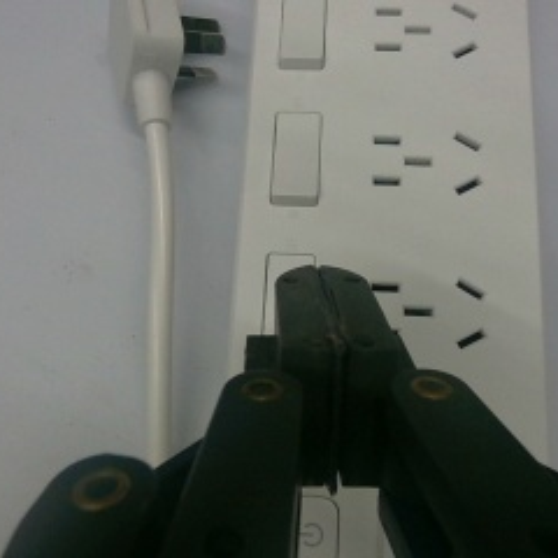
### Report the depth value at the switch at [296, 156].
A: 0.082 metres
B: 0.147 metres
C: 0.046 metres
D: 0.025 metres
B

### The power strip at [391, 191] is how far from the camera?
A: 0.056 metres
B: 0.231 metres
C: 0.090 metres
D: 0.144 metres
D

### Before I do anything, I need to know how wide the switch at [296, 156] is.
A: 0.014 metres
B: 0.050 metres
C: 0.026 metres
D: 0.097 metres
A

